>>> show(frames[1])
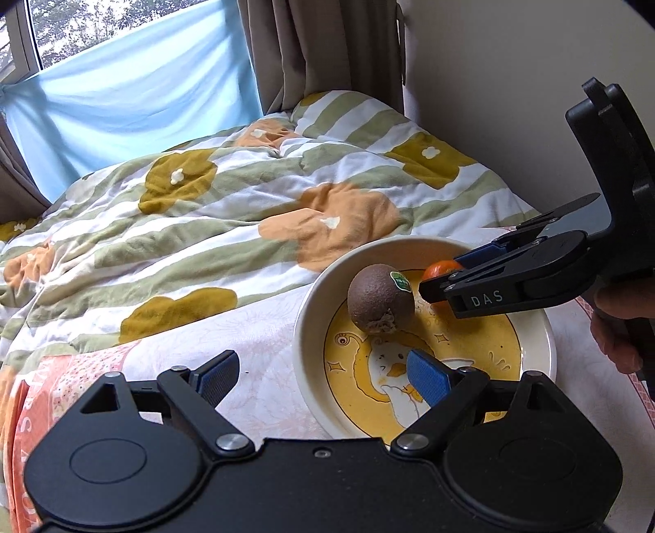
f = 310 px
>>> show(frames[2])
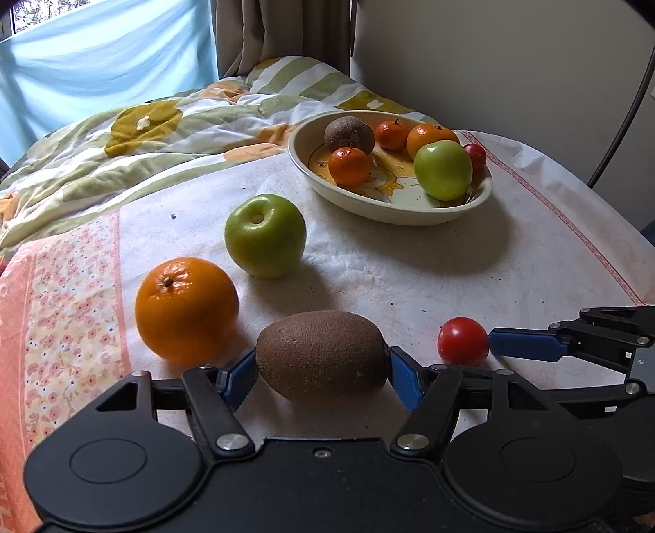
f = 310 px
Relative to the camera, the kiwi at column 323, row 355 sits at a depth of thirteen centimetres.
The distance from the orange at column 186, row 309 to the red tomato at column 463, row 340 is fifteen centimetres.
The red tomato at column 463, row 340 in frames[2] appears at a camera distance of sixteen centimetres.
